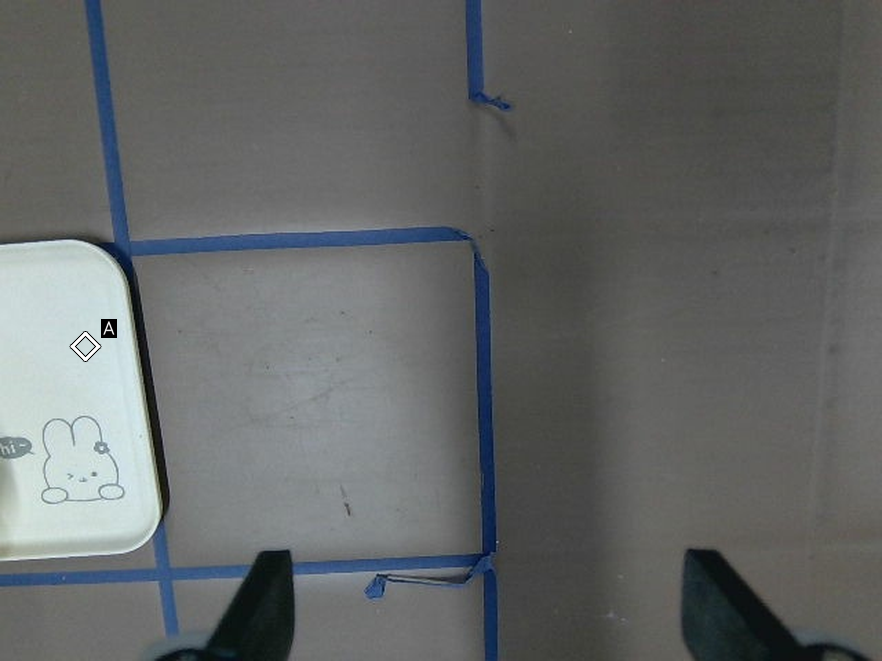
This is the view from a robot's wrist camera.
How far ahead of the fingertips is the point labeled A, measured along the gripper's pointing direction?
27.9 cm
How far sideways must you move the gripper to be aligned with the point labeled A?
left by 25.9 cm
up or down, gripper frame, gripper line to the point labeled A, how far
up by 1.9 cm
